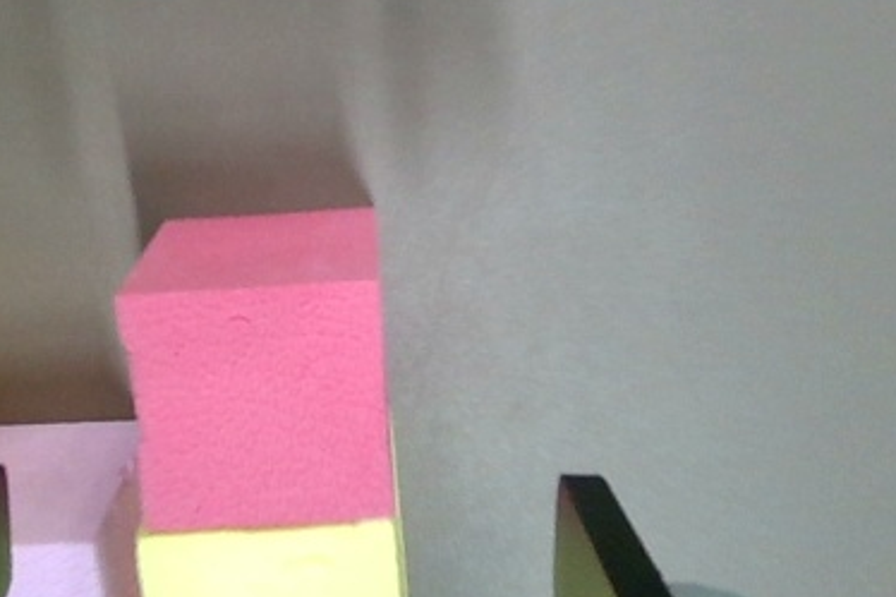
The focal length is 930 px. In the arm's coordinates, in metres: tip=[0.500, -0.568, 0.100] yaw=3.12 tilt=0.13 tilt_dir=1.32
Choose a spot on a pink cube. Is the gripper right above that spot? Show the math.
Pink cube: pixel (257, 363)
Where the gripper would land: (297, 436)
Error right in the image ≈ -0.007 m
Error up in the image ≈ 0.017 m
Image right, in the arm's axes = (cos(yaw), sin(yaw)) = (cos(3.12), sin(3.12)) = (-1.000, 0.022)
Image up, in the arm's axes = (-sin(yaw), cos(yaw)) = (-0.022, -1.000)
Move = error right × image right + error up × image up = -0.007 × (-1.000, 0.022) + 0.017 × (-0.022, -1.000) = (0.007, -0.017) m
Goal = tip + move = (0.500, -0.568) + (0.007, -0.017) = (0.507, -0.585) m
Length of the move = √(0.007² + (-0.017)²) = 0.018 m
Lined up (within 0.02 m)? 0.018 < 0.02, so yes
